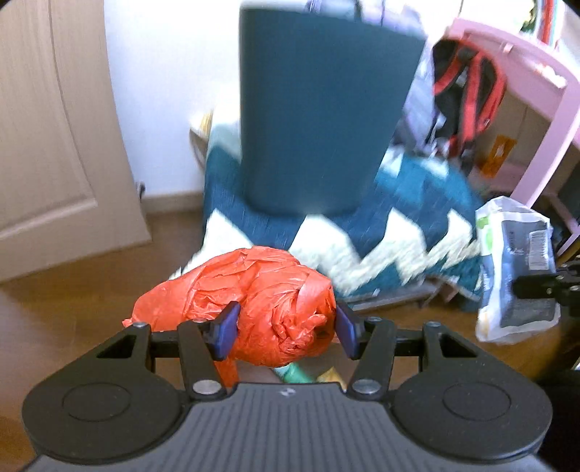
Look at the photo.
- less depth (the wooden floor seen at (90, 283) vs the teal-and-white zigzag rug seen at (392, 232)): The teal-and-white zigzag rug
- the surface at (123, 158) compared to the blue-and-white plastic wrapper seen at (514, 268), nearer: The blue-and-white plastic wrapper seen at (514, 268)
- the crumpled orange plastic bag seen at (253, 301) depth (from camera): 138 millimetres
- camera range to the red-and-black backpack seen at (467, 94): 502 millimetres
